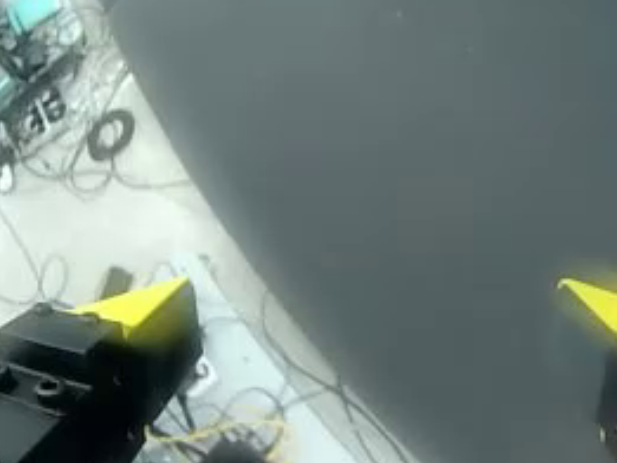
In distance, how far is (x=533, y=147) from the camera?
387 mm

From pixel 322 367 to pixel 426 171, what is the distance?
0.76 m

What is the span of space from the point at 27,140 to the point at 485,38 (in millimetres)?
1822

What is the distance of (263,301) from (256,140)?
74.5cm

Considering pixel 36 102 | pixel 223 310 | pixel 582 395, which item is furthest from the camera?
pixel 36 102

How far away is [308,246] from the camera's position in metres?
0.42

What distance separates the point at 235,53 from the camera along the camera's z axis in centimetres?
52.5

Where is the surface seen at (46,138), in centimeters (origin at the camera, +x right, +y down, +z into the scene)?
(-100.5, -29.2, 169.5)

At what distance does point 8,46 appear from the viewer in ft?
5.96

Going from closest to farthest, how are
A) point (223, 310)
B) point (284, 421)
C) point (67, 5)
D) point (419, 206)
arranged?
1. point (419, 206)
2. point (284, 421)
3. point (223, 310)
4. point (67, 5)

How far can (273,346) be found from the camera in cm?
112.0

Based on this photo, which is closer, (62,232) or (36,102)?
(62,232)

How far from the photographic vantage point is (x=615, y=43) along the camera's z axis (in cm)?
39.0

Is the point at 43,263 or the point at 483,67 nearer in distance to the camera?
the point at 483,67

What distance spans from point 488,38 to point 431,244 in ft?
0.70

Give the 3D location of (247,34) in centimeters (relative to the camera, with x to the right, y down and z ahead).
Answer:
(-7.4, -21.8, 53.0)

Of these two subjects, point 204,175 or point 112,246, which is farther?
point 112,246

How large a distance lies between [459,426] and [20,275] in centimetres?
160.0

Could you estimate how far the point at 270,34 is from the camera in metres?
0.52

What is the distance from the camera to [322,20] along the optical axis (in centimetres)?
50.5

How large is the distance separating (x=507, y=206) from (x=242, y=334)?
842mm

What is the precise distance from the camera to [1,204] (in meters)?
1.66

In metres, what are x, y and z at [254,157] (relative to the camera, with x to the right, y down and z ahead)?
(-0.052, -0.069, 0.468)
